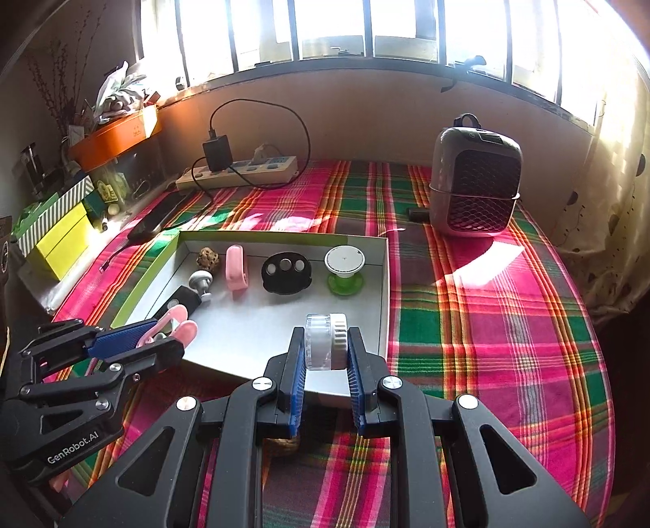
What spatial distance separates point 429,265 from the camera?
0.817 ft

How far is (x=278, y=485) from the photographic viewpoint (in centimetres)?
11.7

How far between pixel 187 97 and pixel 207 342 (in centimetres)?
57.8

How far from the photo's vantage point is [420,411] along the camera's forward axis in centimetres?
6.4

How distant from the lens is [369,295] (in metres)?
0.22

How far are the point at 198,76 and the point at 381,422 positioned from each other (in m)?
0.69

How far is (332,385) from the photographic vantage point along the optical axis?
16.8cm

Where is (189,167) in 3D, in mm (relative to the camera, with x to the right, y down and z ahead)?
(-350, -276, 548)

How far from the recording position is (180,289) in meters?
0.21

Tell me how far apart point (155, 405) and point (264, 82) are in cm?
55.0

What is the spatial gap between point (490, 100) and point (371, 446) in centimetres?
55.1

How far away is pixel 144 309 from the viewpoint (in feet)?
0.70

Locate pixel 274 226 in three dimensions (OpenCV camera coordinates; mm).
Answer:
(-63, -60, 316)

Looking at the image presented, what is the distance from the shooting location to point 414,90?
1.131 feet

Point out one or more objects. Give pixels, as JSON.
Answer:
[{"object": "small clear jar", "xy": [325, 341]}]

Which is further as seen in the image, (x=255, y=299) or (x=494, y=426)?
(x=255, y=299)

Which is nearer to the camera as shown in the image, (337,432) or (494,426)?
(494,426)

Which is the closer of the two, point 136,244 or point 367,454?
point 367,454
